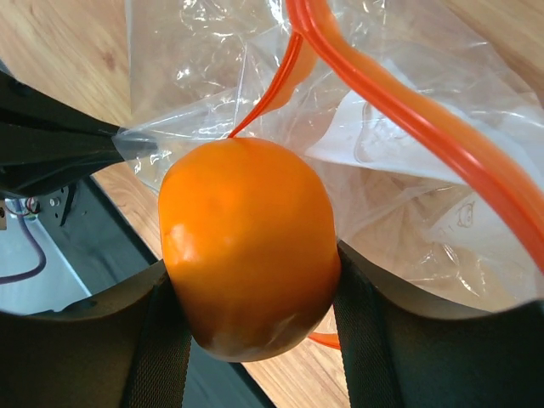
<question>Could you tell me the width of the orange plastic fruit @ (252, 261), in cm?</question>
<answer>5.3 cm</answer>
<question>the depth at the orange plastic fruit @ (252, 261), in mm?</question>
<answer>90 mm</answer>
